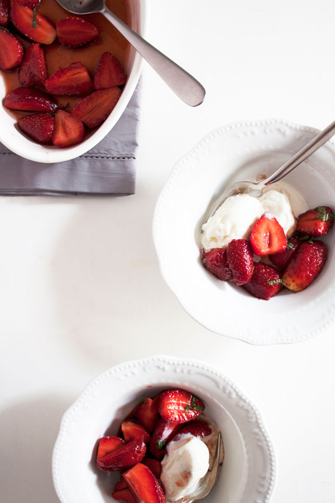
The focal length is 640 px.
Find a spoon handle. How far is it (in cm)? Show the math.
Pixel: (162, 65)
Edges: (104, 10), (202, 101)
Size in the image = √((202 − 104)² + (101 − 10)²) = 134 px
Real size ≈ 10.3 cm
Depth = focal length × real size ÷ size in the image = 640 × 10.3 ÷ 134 = 49.2 cm
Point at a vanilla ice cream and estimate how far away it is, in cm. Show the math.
Pixel: (245, 218)
Edges: (201, 235), (288, 202)
Size in the image = √((288 − 201)² + (235 − 202)²) = 93 px
Real size ≈ 7.4 cm
Depth = focal length × real size ÷ size in the image = 640 × 7.4 ÷ 93 = 50.9 cm
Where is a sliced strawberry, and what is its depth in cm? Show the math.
Pixel: (29, 100)
Edges: (5, 98), (56, 103)
Size in the image = √((56 − 5)² + (103 − 98)²) = 51 px
Real size ≈ 4.2 cm
Depth = focal length × real size ÷ size in the image = 640 × 4.2 ÷ 51 = 52.7 cm
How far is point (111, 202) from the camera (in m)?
0.549
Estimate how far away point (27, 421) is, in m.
0.547
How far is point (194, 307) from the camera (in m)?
0.488
